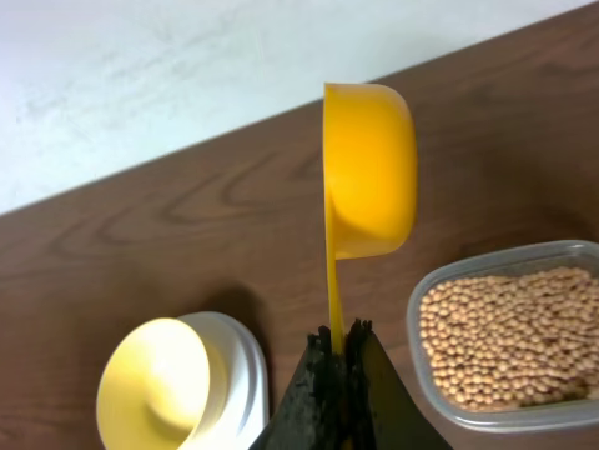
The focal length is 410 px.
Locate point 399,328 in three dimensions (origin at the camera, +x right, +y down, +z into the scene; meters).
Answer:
(0.095, 0.097, 0.374)

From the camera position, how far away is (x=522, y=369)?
27.2 cm

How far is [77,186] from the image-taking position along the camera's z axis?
0.664 m

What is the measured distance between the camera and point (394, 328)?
375 mm

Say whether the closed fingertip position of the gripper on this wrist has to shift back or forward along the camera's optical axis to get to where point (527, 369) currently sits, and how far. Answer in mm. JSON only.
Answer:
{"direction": "forward", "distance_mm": 176}

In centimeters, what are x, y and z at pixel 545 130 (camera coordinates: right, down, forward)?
(25.4, -9.7, 39.5)

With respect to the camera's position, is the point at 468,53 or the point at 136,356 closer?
the point at 136,356

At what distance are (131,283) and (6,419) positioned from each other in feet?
0.711

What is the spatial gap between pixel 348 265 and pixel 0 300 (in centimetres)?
53.0

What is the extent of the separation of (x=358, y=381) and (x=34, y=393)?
586mm

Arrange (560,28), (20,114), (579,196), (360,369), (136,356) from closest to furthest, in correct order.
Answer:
(360,369), (579,196), (136,356), (560,28), (20,114)

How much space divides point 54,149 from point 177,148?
165mm

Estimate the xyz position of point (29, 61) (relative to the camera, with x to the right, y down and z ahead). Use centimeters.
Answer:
(-29.7, -18.0, 46.8)

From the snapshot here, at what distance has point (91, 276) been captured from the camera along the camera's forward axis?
1.862 feet

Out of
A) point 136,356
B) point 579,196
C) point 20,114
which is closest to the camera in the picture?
point 579,196

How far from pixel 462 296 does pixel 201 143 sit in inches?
16.95

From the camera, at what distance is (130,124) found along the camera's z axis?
21.90 inches

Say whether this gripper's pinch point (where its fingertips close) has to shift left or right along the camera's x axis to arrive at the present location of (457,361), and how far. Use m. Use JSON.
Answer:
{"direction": "right", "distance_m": 0.107}

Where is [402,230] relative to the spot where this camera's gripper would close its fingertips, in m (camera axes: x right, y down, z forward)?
(0.022, -0.033, 0.018)

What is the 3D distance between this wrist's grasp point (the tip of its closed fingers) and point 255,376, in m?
0.314

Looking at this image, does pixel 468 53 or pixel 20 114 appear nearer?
pixel 468 53

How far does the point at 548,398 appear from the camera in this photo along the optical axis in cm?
26.0

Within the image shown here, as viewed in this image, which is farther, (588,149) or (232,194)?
(232,194)

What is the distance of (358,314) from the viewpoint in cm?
39.5

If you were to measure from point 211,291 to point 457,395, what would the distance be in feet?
0.972

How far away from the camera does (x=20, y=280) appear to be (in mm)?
624

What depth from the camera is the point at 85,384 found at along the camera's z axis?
49.5 cm
